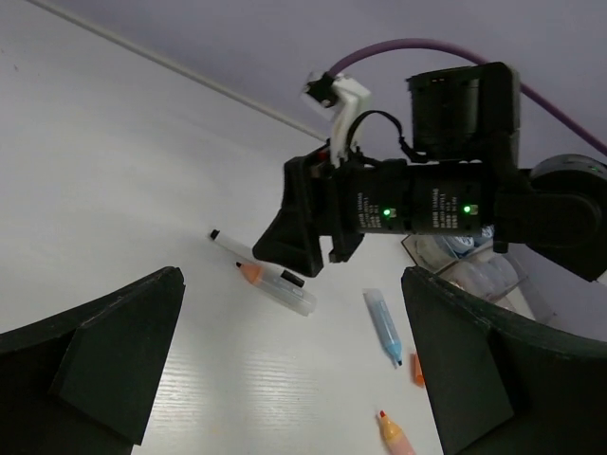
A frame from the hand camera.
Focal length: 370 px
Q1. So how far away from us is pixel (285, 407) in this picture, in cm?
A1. I'd say 34.5 cm.

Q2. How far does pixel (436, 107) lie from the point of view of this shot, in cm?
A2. Depth: 24.6 cm.

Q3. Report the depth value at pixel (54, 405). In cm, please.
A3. 7.6 cm from the camera.

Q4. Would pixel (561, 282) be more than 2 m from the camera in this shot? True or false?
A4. False.

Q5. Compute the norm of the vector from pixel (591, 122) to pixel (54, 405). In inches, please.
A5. Around 38.0 in, point to point.

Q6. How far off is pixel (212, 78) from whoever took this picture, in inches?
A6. Roughly 24.1 in from the viewpoint.

